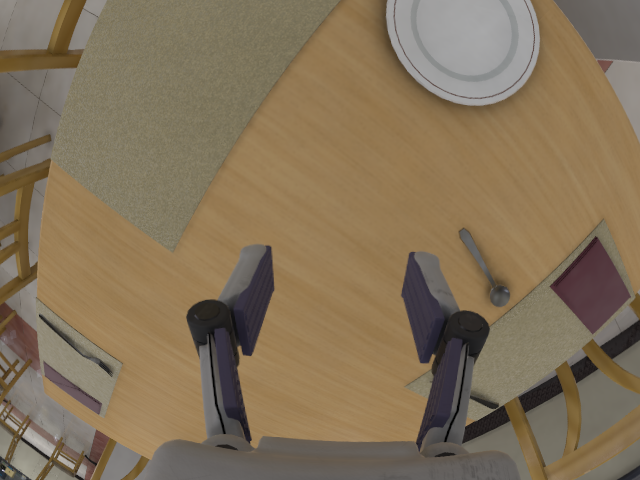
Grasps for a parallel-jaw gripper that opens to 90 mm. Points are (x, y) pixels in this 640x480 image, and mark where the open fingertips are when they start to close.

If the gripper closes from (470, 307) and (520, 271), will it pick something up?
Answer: Yes

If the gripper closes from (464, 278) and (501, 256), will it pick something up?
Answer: Yes

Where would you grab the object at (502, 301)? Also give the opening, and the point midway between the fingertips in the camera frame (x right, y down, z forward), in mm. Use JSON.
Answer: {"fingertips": [[476, 280], [498, 267]], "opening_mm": 29, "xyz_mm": [188, 38, 327]}

